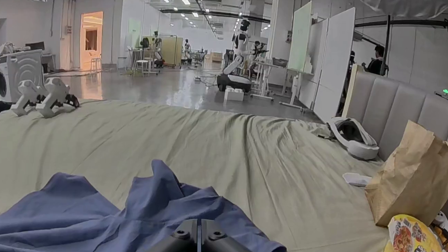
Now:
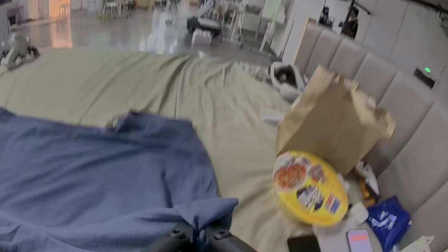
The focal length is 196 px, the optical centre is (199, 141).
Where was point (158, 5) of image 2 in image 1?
[184, 63]
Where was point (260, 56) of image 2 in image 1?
[291, 109]
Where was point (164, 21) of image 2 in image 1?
[192, 79]
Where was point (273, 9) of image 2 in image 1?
[299, 60]
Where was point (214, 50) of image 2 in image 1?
[247, 106]
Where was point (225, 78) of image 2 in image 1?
[293, 139]
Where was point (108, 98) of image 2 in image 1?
[180, 166]
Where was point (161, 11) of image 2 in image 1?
[188, 69]
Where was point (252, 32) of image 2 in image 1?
[278, 86]
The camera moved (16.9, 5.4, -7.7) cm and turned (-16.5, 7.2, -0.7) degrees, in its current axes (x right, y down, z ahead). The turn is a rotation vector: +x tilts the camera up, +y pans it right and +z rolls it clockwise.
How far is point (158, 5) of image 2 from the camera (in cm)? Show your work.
Match in image 1: (184, 63)
Lens distortion: too large to triangulate
Estimated depth ≈ 538.9 cm
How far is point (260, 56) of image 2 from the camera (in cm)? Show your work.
Match in image 1: (291, 109)
Lens distortion: too large to triangulate
Estimated depth ≈ 321.0 cm
